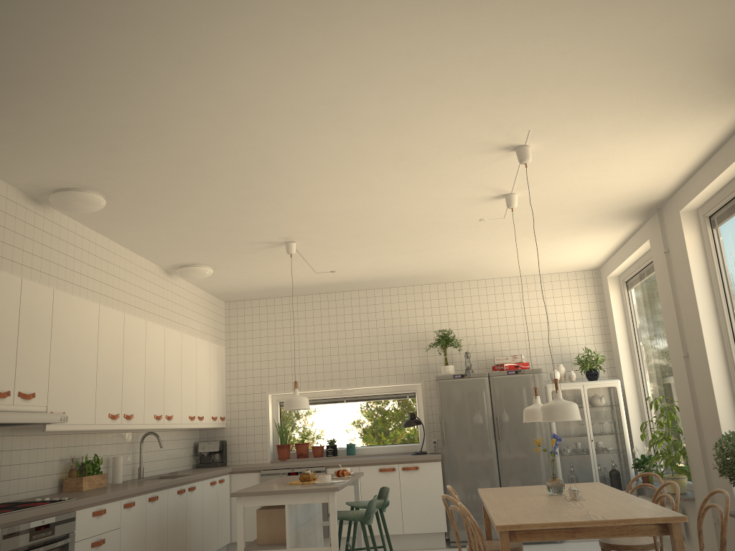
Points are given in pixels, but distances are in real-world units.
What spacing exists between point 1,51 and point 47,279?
204cm

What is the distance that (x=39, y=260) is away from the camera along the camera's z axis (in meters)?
4.29

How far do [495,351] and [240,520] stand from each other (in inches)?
151

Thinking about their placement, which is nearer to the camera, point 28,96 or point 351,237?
point 28,96

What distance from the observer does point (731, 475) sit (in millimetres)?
4161

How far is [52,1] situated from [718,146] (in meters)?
3.92

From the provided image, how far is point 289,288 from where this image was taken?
24.5 feet

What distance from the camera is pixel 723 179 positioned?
434 cm

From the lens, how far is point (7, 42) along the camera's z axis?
264 centimetres

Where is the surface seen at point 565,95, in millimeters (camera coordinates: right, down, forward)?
(1053, -929, 3378)

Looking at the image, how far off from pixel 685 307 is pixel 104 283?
15.2ft

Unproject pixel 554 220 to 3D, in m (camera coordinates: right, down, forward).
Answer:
(1.62, -0.44, 5.53)

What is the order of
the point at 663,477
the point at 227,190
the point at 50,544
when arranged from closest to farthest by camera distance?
the point at 50,544
the point at 227,190
the point at 663,477

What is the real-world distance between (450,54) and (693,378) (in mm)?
3553

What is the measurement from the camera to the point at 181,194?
4.38 meters

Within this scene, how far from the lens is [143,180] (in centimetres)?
411

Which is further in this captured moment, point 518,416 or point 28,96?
point 518,416

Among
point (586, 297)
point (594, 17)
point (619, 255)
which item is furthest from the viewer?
point (586, 297)

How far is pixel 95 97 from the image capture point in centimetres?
309

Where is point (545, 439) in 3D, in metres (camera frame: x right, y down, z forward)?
(1.86, 1.77, 6.66)

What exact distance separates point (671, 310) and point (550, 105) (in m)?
2.73

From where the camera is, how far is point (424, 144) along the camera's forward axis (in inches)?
152

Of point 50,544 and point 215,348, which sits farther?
point 215,348
